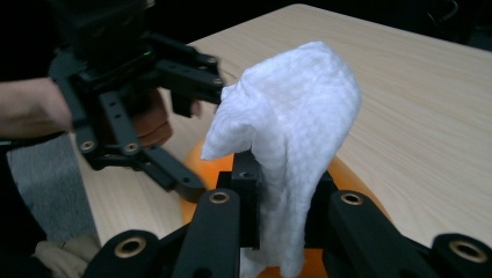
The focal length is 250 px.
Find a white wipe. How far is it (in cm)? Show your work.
Location: (290, 138)
Edge pixels: (208, 133), (322, 174)
Apparent span = sqrt((322 - 208)^2 + (174 - 133)^2) = 121 px
Real span: about 4.2 cm
Distance = focal length * real span / apparent span = 250 * 4.2 / 121 = 8.7 cm
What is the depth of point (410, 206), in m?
0.23
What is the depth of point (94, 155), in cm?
14.0
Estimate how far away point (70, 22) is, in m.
0.13
